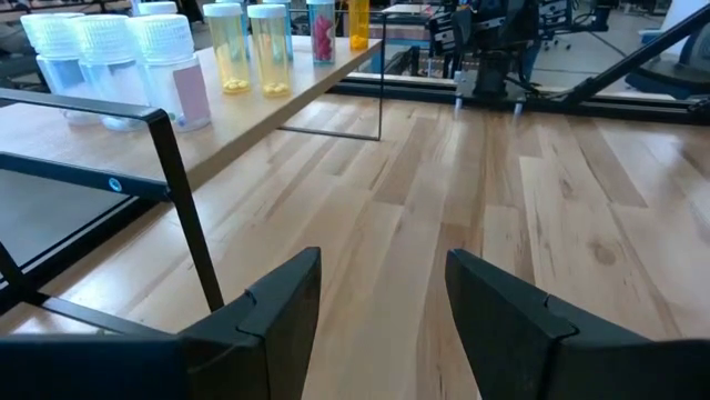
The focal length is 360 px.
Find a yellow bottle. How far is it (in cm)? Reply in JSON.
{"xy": [264, 38], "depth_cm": 25.4}
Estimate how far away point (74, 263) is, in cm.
33.0
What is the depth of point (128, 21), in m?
0.18
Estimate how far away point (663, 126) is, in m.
0.59
